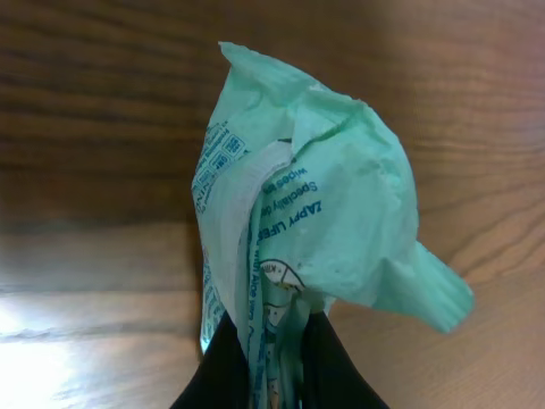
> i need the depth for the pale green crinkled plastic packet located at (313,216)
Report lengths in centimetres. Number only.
6.9
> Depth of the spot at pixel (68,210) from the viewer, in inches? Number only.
4.1
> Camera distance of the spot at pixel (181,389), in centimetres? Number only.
13.7
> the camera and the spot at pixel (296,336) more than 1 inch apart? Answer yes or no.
Yes.
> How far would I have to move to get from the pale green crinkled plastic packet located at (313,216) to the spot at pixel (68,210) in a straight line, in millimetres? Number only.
74
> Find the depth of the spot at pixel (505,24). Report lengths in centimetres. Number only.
20.4
